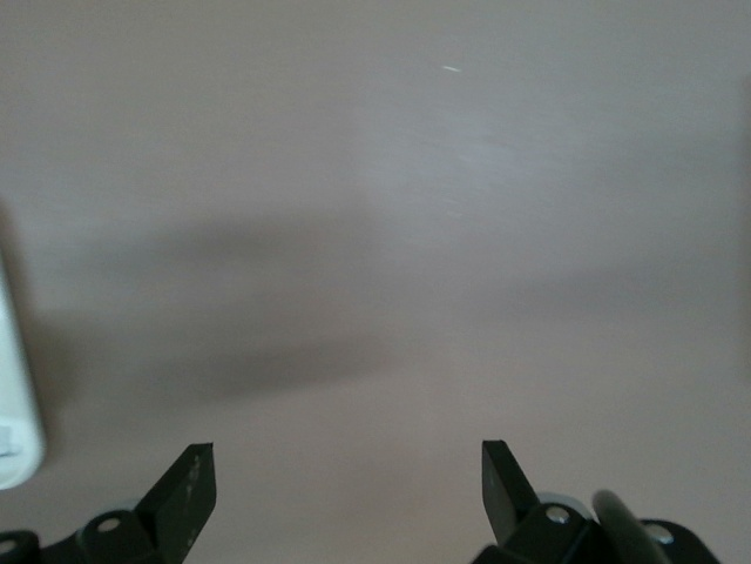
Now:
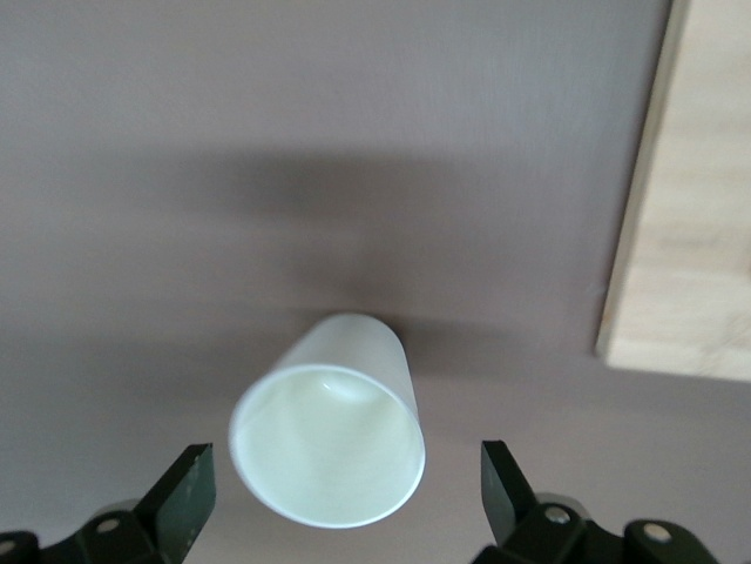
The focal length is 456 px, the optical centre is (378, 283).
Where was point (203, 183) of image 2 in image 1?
[508, 337]
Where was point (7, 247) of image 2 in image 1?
[366, 413]
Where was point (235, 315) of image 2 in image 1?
[534, 419]
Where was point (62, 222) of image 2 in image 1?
[408, 386]
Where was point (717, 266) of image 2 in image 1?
out of view
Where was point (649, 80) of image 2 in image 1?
out of view
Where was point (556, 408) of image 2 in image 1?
out of view
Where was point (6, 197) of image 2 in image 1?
[367, 379]
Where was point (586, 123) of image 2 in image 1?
[736, 249]
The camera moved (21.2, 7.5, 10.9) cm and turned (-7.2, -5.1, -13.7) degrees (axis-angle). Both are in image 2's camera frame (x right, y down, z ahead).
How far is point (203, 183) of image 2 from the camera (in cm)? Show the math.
Same point in image 1: (508, 337)
Lens distortion: small
With the camera's turn undone = (508, 337) rotated by (7.2, 5.1, 13.7) degrees = (541, 315)
Shift in x = 541 - 203 = 338 px
Pixels from centre = 541 - 378 = 163 px
Depth = (focal length * move right - pixels from centre * move ahead) / shift = (456 * 21.2 - 163 * 10.9) / 338 = (9667.2 - 1776.7) / 338 = 7890.5 / 338 = 23.3 cm
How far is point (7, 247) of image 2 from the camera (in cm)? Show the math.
Same point in image 1: (366, 413)
Lens distortion: small
With the camera's turn undone = (366, 413) rotated by (7.2, 5.1, 13.7) degrees = (383, 352)
Shift in x = 383 - 7 = 376 px
Pixels from centre = 383 - 378 = 5 px
Depth = (focal length * move right - pixels from centre * move ahead) / shift = (456 * 21.2 - 5 * 10.9) / 376 = (9667.2 - 54.5) / 376 = 9612.7 / 376 = 25.6 cm
